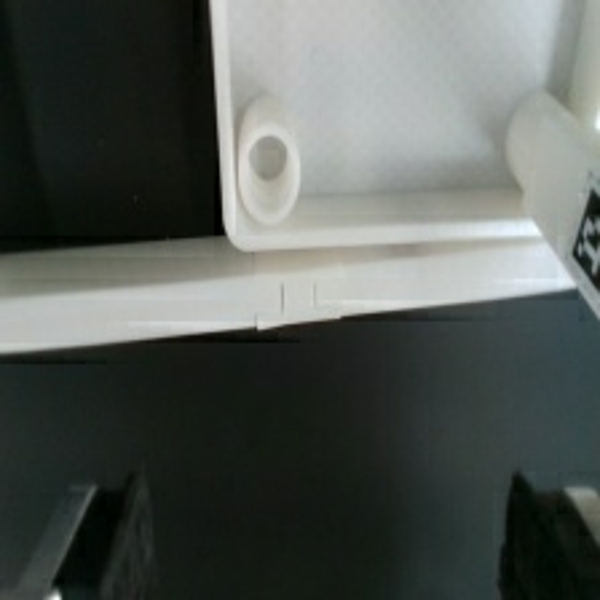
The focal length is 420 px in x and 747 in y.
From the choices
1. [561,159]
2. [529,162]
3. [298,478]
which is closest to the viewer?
[561,159]

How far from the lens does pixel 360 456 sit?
13.07 inches

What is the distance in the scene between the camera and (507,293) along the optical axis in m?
0.267

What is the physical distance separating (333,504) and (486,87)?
0.208 meters

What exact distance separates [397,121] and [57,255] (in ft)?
0.666

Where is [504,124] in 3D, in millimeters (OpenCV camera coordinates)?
(122, -59, 259)

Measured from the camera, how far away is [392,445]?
0.332m

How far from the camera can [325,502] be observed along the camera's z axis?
343mm

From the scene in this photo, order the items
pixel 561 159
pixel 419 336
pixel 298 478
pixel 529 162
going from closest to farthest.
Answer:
pixel 561 159, pixel 529 162, pixel 419 336, pixel 298 478

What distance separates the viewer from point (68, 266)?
240mm

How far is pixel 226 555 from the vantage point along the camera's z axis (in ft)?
1.145

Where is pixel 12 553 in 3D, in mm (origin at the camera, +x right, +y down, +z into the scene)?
(-222, 110, 321)

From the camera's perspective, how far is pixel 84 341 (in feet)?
0.768

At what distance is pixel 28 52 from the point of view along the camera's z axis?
0.712 feet

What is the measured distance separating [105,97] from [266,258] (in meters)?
0.099

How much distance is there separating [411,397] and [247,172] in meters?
0.165

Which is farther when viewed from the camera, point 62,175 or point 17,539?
point 17,539

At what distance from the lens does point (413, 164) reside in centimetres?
26.0

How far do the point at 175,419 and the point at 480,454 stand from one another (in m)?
0.241

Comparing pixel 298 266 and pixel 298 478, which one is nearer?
pixel 298 266

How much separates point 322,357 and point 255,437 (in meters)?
0.062

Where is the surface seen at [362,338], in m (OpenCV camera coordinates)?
(0.041, 0.017, 0.297)

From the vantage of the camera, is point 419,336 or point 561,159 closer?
point 561,159
